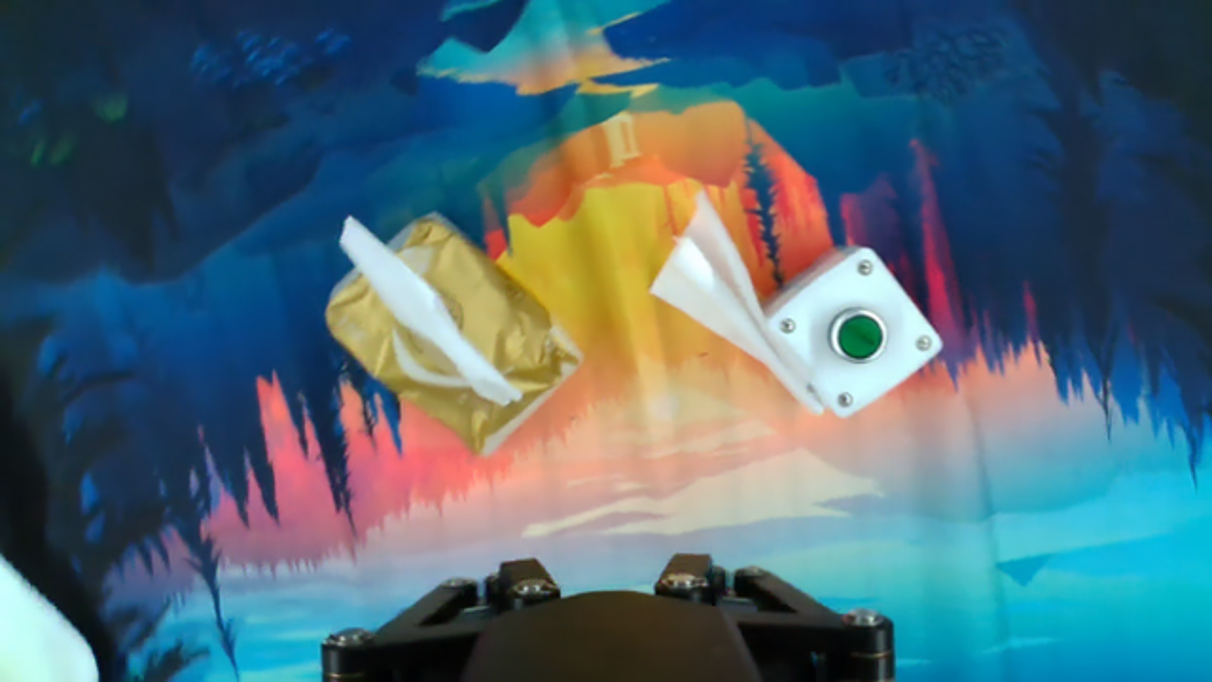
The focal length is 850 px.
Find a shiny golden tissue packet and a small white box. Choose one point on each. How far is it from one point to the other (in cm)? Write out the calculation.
Shiny golden tissue packet: pixel (506, 324), depth ≈ 49.6 cm
Small white box: pixel (843, 311), depth ≈ 46.7 cm
Offset across the image ≈ 18.8 cm
Depth offset = 49.6 - 46.7 = 2.9 cm
Straight-line distance = √(offset across the image² + depth offset²) = √(18.8² + 2.9²) = 19.0 cm
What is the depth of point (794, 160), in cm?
52.9
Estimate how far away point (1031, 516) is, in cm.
55.5
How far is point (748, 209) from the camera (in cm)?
53.4
